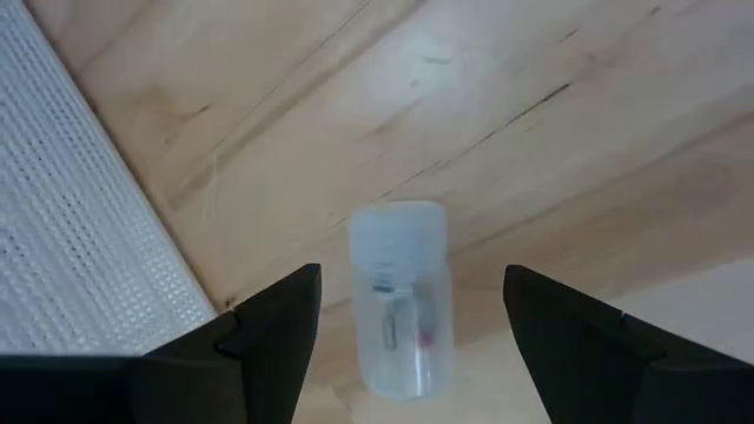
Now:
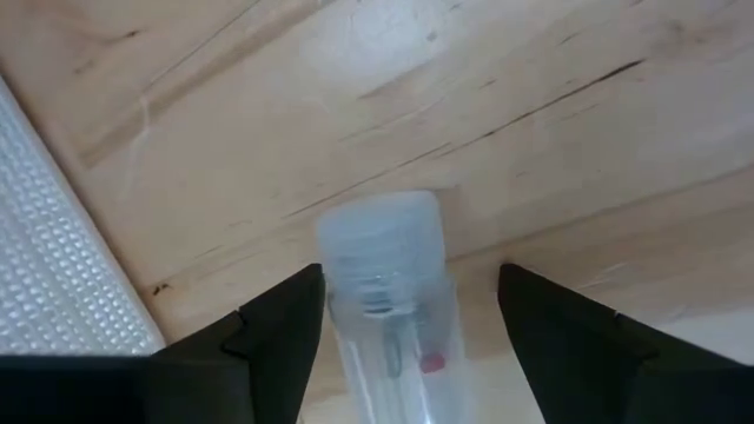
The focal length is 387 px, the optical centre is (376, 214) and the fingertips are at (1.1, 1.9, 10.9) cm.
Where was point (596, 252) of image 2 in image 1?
[554, 241]
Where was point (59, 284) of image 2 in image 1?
[160, 298]
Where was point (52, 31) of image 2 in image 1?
[150, 115]
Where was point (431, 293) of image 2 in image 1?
[428, 281]
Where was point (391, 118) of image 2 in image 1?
[393, 146]
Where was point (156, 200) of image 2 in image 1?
[225, 229]
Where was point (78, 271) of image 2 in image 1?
[171, 289]
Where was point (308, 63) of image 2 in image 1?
[331, 112]
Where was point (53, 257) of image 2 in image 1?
[155, 278]
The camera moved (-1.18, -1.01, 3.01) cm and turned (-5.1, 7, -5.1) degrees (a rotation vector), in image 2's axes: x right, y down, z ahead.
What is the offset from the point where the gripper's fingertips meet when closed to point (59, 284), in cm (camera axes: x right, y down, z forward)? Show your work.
Match in image 1: (160, 298)
Lens distortion: small
With the camera's turn undone = (160, 298) rotated by (5.1, -7, 5.1) degrees = (91, 245)
Parallax in y = 245 - 284 = -39 px
Pixels from centre = 245 - 214 = 31 px
Depth = (focal length × move down - pixels from centre × move ahead) / parallax = (387 × (-1.01) - 31 × 3.01) / (-39) = (-390.87 - 93.31) / (-39) = -484.18 / (-39) = 12.4 cm
Right of the camera ≈ -10.3 cm
Down from the camera ≈ 2.3 cm
From the fingertips = (right, down, depth) - fingertips = (-10.3, 2.3, 12.4) - (1.1, 1.9, 10.9) = (-11.4, 0.4, 1.5) cm
Between the fingers? no
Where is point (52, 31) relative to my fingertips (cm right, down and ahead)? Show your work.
Match in image 1: (150, 115)
Lens distortion: small
With the camera's turn undone = (150, 115) rotated by (5.1, -7, 5.1) degrees = (86, 42)
Parallax in x = 86 - 52 = 34 px
Pixels from centre = 86 - 376 = -290 px
Depth = (focal length × move right - pixels from centre × move ahead) / parallax = (387 × (-1.18) - (-290) × 3.01) / 34 = (-456.66 - (-872.9)) / 34 = 416.24 / 34 = 12.2 cm
Right of the camera ≈ -10.3 cm
Down from the camera ≈ -5.9 cm
From the fingertips = (right, down, depth) - fingertips = (-10.3, -5.9, 12.2) - (1.1, 1.9, 10.9) = (-11.4, -7.8, 1.3) cm
Between the fingers? no
